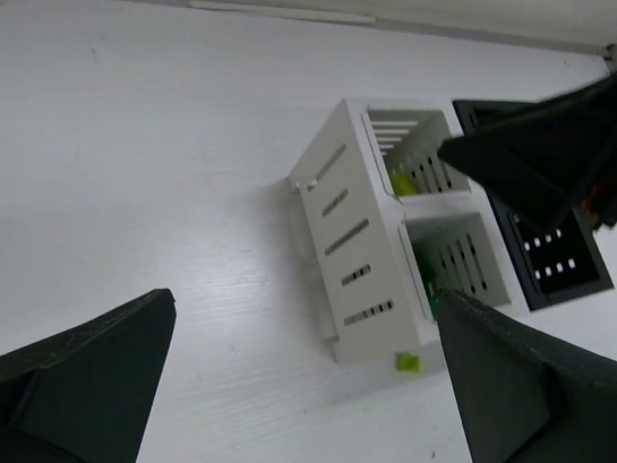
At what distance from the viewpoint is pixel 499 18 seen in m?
0.659

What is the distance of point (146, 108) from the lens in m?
0.417

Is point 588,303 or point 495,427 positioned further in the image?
point 588,303

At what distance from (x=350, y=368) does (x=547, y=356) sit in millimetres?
327

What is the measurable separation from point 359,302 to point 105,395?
0.257 metres

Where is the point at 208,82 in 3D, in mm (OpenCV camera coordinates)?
(-100, -149, 452)

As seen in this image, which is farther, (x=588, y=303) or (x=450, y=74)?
(x=450, y=74)

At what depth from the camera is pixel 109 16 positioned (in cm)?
43.7

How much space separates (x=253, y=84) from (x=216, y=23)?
0.264 ft

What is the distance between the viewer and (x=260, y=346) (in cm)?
37.4

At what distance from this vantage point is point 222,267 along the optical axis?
1.269 ft

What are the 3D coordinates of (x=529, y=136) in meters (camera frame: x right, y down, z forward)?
(0.115, -0.049, 0.228)

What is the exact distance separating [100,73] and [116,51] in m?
0.030

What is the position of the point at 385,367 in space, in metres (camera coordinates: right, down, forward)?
(0.072, 0.127, 0.407)

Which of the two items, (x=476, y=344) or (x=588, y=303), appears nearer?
(x=476, y=344)

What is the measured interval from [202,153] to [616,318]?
0.541 meters

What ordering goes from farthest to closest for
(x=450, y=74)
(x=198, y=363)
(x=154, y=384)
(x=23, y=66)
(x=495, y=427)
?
(x=450, y=74) > (x=23, y=66) > (x=198, y=363) > (x=154, y=384) > (x=495, y=427)

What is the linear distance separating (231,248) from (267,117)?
15.1 cm

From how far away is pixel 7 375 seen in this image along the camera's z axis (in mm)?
79

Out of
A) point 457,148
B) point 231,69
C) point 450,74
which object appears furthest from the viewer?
point 450,74

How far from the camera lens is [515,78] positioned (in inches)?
25.42

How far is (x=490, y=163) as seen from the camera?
0.245 m

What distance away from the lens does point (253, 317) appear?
38.1 cm
